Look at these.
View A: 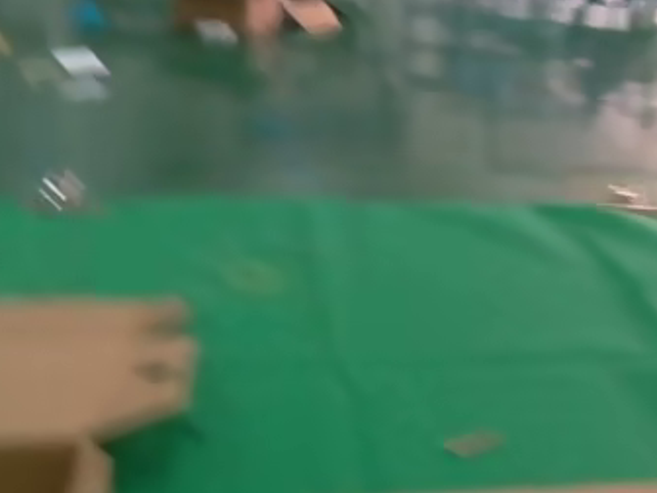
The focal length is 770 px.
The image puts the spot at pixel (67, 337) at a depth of 0.6 m.
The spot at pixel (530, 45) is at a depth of 4.6 m.
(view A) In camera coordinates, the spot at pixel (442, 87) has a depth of 3.8 m.
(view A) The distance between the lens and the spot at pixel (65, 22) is 4.2 m.
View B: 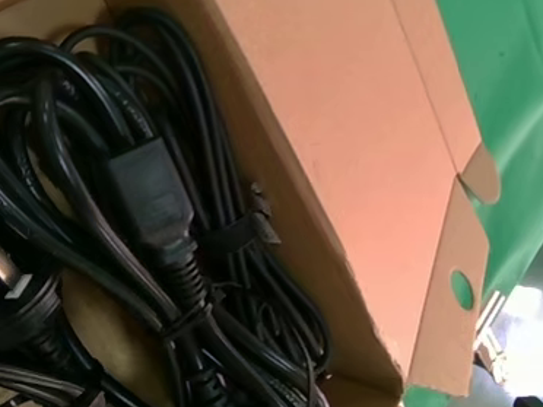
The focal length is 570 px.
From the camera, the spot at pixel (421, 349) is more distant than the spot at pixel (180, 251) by 0.1 m.
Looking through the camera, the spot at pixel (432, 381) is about 0.3 m away.
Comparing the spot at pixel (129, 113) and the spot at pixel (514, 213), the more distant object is the spot at pixel (514, 213).
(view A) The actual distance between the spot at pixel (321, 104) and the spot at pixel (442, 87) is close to 0.7 m.
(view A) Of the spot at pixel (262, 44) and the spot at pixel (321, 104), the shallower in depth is the spot at pixel (321, 104).
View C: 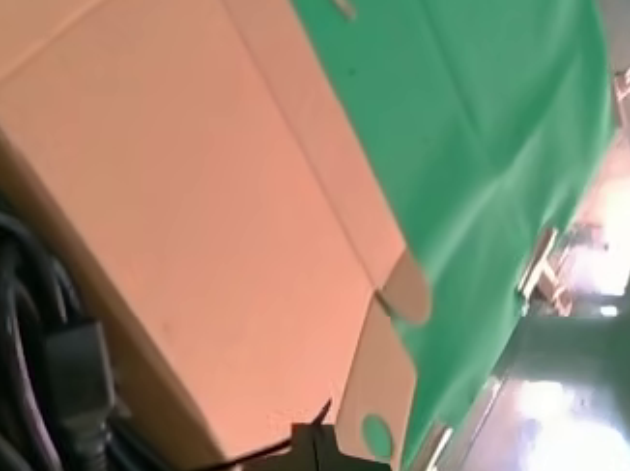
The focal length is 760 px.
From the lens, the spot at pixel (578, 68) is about 0.7 m away.
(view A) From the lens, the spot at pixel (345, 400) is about 0.5 m away.
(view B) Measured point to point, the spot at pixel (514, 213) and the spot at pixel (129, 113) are 0.4 m apart.
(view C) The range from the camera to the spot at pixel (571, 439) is 2.6 m.
